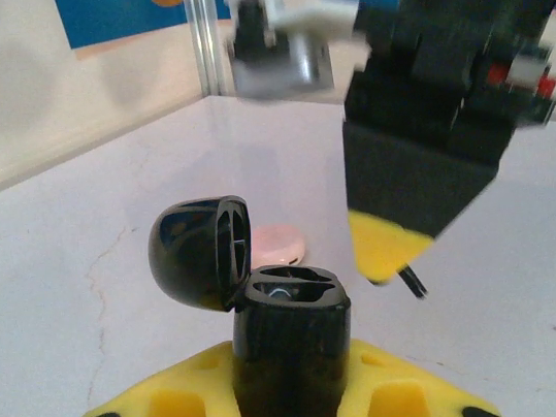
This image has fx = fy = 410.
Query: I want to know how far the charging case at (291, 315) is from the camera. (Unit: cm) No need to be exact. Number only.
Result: 6
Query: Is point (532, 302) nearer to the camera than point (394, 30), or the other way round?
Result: point (394, 30)
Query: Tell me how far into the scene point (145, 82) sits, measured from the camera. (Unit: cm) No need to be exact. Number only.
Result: 69
